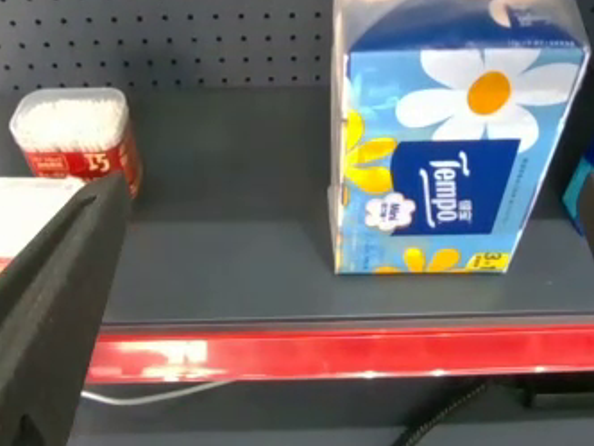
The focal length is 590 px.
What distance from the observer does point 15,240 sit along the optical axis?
388 millimetres

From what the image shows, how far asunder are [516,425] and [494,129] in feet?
1.755

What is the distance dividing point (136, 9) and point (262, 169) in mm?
194

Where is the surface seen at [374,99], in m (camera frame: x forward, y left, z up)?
(0.333, -0.045, 0.070)

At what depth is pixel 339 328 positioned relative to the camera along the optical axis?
43.2 cm

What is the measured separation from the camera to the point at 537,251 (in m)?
0.473

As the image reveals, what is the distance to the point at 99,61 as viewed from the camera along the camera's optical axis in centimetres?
60.0

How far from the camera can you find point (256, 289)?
456 mm

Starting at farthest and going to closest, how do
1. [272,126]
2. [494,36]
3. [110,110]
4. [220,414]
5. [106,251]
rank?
1. [220,414]
2. [272,126]
3. [110,110]
4. [494,36]
5. [106,251]

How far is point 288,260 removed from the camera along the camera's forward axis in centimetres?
47.2

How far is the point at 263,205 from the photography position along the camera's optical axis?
51.2 centimetres

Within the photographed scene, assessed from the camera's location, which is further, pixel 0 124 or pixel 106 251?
pixel 0 124

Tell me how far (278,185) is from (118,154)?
0.451ft

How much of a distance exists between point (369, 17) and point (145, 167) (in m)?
0.292

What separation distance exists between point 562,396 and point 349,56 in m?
0.636

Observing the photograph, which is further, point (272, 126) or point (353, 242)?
point (272, 126)

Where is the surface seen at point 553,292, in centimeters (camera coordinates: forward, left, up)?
(44.7, -19.6, -5.3)

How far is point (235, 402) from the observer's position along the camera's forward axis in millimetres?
783

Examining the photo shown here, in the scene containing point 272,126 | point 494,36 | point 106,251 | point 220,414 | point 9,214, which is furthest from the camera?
point 220,414

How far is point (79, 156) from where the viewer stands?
474mm

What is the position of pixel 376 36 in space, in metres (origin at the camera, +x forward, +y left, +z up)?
(0.316, -0.044, 0.101)

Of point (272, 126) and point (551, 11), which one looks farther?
point (272, 126)

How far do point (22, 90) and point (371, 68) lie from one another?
0.454 metres
